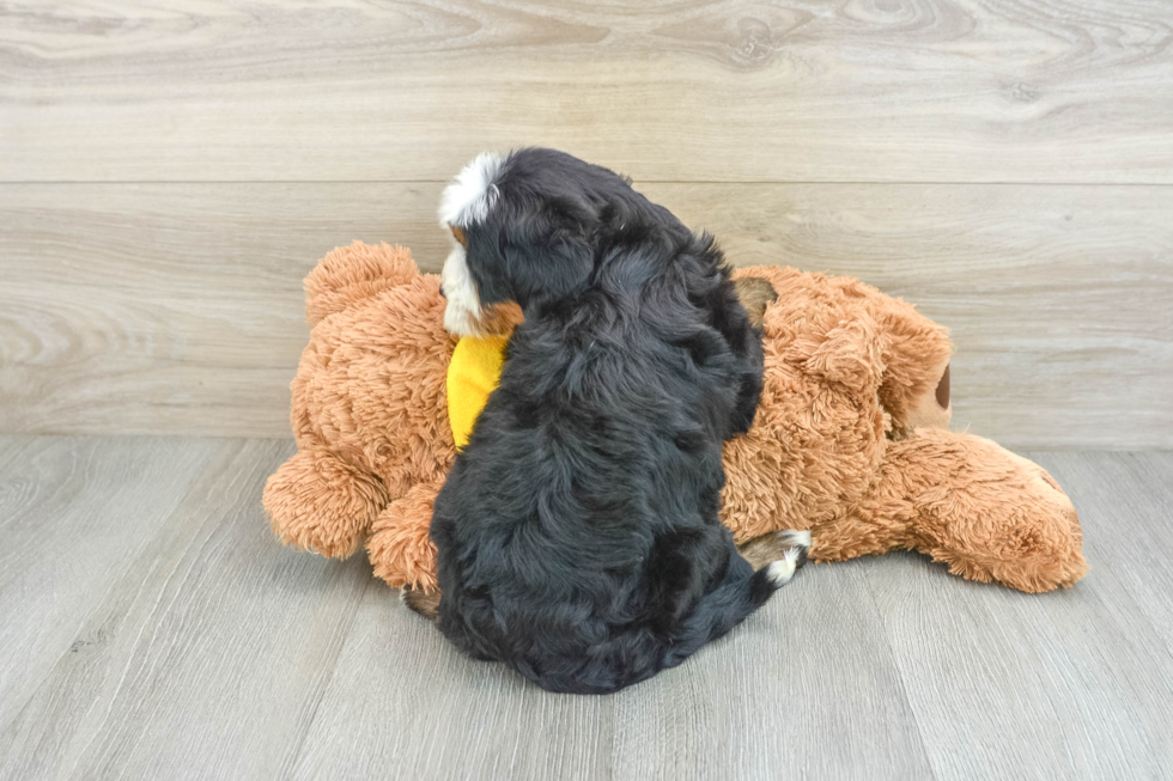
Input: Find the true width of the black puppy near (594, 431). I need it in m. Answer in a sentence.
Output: The physical width of the black puppy near (594, 431) comes out to 0.147 meters.
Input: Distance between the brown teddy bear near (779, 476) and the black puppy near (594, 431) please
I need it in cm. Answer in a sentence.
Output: The segment joining the brown teddy bear near (779, 476) and the black puppy near (594, 431) has a length of 14.6 centimeters.
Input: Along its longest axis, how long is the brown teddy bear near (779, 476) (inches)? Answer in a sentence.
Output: The overall length of the brown teddy bear near (779, 476) works out to 17.8 inches.
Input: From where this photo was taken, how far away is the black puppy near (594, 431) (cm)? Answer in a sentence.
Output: The distance from the camera to the black puppy near (594, 431) is 52.5 centimeters.
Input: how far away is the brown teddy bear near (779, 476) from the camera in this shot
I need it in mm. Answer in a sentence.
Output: Looking through the camera, the brown teddy bear near (779, 476) is about 619 millimeters away.
